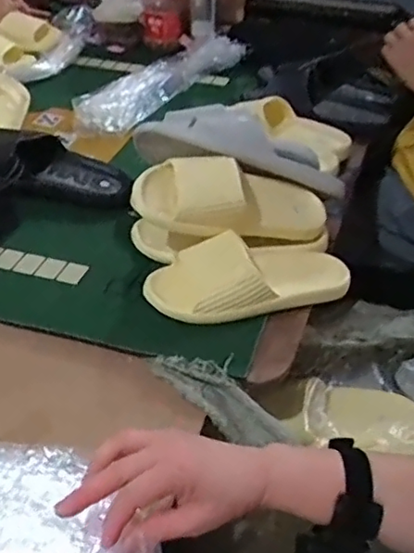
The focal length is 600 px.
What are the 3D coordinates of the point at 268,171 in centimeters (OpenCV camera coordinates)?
(8.1, -13.9, 81.6)

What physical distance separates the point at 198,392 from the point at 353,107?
751 mm

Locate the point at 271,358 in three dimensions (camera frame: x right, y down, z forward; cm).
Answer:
(7.2, 9.1, 66.5)

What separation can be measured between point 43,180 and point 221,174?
0.32m

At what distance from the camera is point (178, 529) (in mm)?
440

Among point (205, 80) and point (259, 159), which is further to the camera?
point (205, 80)

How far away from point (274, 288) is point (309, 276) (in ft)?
0.21

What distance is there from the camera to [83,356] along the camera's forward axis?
2.176 ft

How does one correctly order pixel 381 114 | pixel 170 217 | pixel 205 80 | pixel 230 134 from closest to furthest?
pixel 170 217 < pixel 230 134 < pixel 381 114 < pixel 205 80

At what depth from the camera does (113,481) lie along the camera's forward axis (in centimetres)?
44.0

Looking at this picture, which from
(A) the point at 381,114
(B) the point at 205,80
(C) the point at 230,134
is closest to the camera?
(C) the point at 230,134

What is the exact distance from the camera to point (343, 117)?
1181 mm

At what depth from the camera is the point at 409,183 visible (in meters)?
1.22

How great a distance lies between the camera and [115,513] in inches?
16.96

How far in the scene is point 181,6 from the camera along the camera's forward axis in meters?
1.46

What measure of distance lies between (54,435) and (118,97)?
0.73m

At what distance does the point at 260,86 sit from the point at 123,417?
874mm

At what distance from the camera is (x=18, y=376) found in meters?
0.63

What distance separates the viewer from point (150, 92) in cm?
122.3

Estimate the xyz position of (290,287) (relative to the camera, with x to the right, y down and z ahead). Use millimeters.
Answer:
(101, 14, 732)

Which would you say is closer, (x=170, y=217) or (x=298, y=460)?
(x=298, y=460)

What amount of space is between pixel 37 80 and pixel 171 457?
1.10 m

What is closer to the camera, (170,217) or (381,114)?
(170,217)
